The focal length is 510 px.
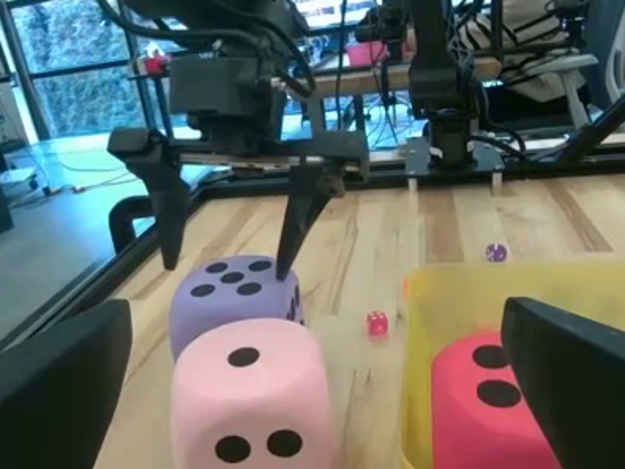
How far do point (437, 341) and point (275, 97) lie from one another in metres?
0.21

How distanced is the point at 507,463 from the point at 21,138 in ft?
18.74

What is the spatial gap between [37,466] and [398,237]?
52.7 cm

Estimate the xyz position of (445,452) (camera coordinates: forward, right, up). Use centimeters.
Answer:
(22.4, 5.7, -9.4)

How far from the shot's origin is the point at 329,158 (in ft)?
1.08

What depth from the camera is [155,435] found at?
0.34 m

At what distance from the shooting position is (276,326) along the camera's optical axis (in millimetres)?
298

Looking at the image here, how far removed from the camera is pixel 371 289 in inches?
18.88

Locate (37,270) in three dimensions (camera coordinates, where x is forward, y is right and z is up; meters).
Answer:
(2.839, -1.590, -0.210)

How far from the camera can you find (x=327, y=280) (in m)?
0.51

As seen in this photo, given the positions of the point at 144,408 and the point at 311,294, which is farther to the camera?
the point at 311,294

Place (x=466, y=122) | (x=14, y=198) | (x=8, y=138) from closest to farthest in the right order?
(x=466, y=122) < (x=14, y=198) < (x=8, y=138)

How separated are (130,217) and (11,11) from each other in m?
5.19

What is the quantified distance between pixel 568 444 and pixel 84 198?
4.39 metres

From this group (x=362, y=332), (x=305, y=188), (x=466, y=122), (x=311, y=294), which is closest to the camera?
(x=305, y=188)

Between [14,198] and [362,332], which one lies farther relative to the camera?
[14,198]

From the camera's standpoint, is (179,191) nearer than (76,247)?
Yes

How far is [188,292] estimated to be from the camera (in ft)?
1.14

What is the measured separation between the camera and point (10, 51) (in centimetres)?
464.6

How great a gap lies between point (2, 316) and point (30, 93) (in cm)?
337.2

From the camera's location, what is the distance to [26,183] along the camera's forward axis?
4.33 meters

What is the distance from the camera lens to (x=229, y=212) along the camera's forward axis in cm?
72.0

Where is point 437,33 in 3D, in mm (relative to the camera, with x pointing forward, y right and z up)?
(617, 149, 240)
